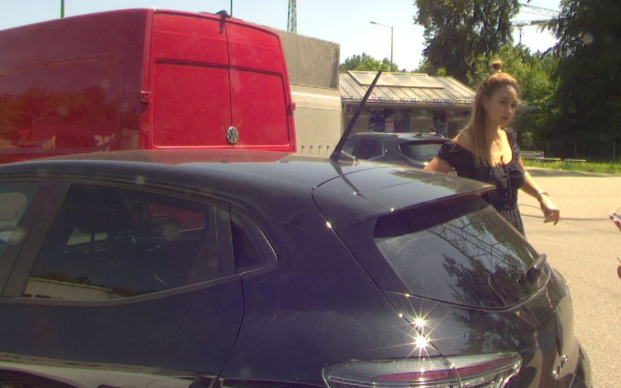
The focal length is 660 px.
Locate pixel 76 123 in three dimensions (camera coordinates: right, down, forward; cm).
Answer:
(-190, -55, 538)

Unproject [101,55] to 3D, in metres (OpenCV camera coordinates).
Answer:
(-1.65, -1.06, 5.21)

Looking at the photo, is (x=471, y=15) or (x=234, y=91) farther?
(x=471, y=15)

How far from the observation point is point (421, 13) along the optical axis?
63218 mm

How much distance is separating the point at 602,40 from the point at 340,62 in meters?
49.3

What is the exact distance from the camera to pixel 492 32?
2367 inches

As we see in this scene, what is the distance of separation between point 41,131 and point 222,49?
170 cm

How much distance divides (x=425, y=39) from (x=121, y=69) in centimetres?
6072

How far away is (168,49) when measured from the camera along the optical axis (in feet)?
16.6

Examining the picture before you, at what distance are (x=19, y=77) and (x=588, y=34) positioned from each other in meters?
49.2

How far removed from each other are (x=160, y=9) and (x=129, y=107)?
0.78 meters

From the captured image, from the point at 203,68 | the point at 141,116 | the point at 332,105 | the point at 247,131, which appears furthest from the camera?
the point at 332,105

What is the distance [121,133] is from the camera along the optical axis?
5.00 m

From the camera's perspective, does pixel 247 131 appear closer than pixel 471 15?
Yes

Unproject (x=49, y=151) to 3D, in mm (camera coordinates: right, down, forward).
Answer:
(-2162, -349, 5546)

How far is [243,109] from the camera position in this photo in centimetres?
564

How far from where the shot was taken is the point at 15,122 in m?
5.96

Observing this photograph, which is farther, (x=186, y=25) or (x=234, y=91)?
(x=234, y=91)

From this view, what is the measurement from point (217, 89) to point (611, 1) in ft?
166

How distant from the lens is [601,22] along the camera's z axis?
4752 centimetres

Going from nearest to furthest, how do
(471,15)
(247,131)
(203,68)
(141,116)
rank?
(141,116), (203,68), (247,131), (471,15)

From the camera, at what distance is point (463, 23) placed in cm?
6273

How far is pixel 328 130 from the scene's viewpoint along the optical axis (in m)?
9.23
